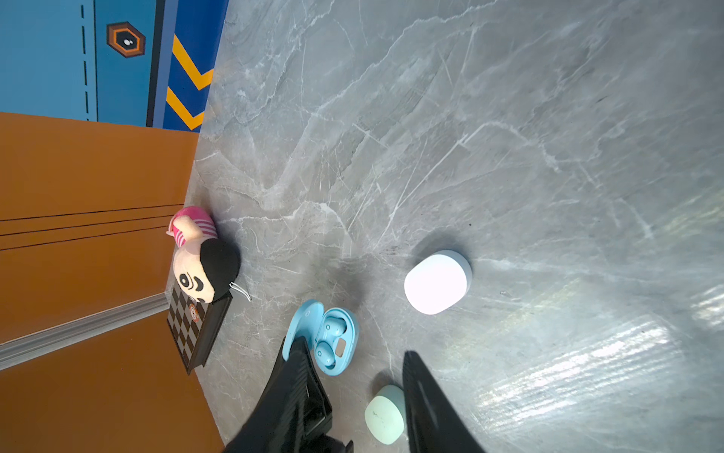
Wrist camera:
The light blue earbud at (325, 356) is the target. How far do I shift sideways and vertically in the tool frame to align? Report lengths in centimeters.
Go 2.5 cm left and 13.0 cm down.
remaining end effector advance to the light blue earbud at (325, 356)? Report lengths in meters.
Looks like 0.099 m.
